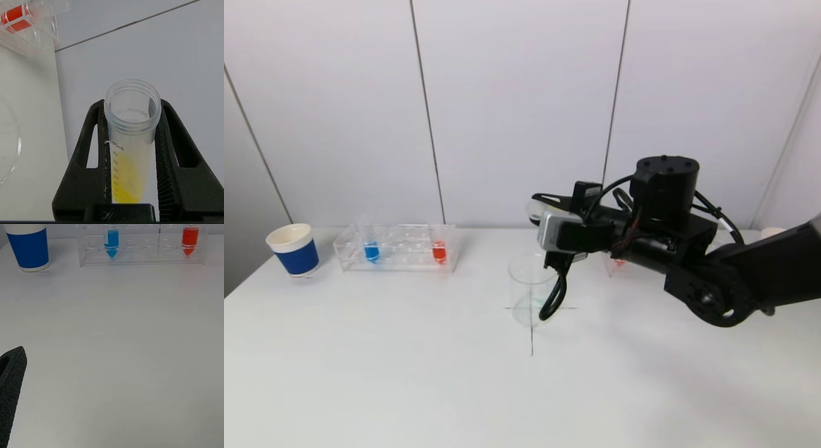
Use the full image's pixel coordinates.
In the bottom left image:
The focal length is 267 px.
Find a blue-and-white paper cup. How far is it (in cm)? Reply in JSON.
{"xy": [29, 243], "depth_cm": 46.4}
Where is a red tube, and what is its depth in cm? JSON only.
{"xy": [190, 240], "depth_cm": 47.9}
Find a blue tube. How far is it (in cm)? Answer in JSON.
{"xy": [111, 242], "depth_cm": 49.0}
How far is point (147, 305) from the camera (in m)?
0.396
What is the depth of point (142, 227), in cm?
63.3
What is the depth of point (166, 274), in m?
0.472
